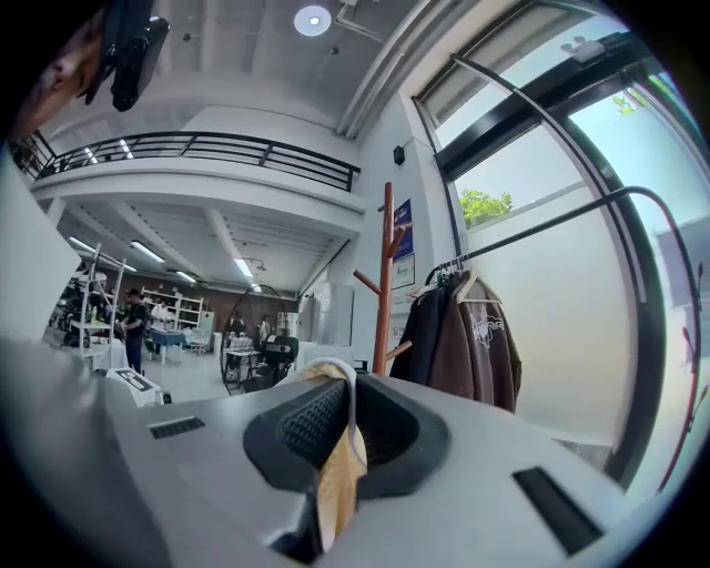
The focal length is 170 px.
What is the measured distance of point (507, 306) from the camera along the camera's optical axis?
2.460 feet

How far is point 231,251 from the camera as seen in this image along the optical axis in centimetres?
288.7

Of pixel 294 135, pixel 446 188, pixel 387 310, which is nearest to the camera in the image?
pixel 387 310

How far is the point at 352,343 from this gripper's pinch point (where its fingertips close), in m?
1.717

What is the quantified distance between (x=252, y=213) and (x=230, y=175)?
20.35 inches

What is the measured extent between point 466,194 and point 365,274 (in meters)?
1.152

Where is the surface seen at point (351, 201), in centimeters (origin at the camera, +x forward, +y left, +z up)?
(192.3, 5.4, 106.0)

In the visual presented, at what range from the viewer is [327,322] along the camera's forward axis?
6.001 feet

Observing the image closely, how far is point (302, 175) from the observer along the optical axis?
6.825 feet

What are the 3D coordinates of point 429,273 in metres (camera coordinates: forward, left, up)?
(0.860, -0.404, 0.075)

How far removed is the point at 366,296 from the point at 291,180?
157.0 centimetres

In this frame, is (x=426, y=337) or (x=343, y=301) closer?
(x=426, y=337)

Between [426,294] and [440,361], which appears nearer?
[440,361]

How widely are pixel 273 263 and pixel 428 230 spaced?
3736 mm

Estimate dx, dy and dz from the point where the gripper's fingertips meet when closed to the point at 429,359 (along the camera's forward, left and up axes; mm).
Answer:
(349, -231, -166)

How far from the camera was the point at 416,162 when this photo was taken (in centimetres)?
112.6

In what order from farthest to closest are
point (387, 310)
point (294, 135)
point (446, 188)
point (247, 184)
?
point (294, 135), point (247, 184), point (446, 188), point (387, 310)

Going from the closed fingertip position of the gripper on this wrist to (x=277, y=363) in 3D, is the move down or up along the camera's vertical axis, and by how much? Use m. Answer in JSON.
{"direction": "down", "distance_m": 0.407}

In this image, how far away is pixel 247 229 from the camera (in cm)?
247.7

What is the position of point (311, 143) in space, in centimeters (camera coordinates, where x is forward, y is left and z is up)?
(230.9, 76.4, 248.1)

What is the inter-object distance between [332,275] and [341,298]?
3.426ft

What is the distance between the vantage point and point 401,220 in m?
1.227

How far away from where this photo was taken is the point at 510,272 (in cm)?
75.4

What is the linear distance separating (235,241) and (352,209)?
247.5cm

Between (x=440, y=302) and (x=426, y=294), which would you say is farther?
(x=426, y=294)

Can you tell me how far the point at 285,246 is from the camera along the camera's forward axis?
306.4 cm

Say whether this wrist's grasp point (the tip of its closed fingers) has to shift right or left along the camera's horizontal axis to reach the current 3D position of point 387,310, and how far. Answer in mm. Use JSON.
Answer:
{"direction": "right", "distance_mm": 92}
